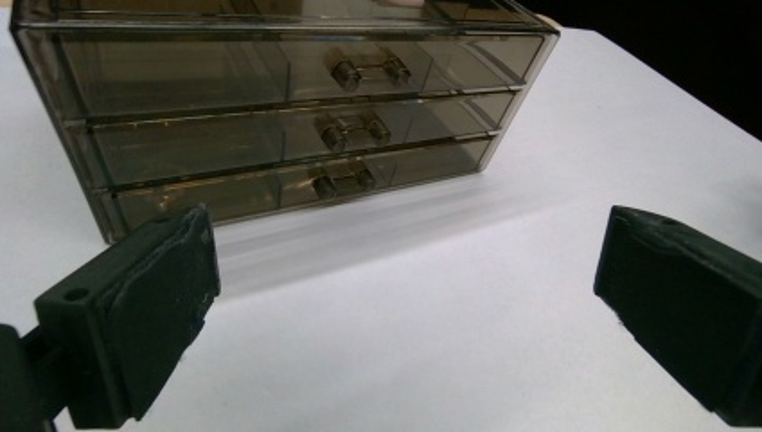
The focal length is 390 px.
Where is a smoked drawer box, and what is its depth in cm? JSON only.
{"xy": [288, 116], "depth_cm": 17.2}
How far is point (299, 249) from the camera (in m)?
0.202
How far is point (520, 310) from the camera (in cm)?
20.7
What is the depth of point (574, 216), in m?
0.272
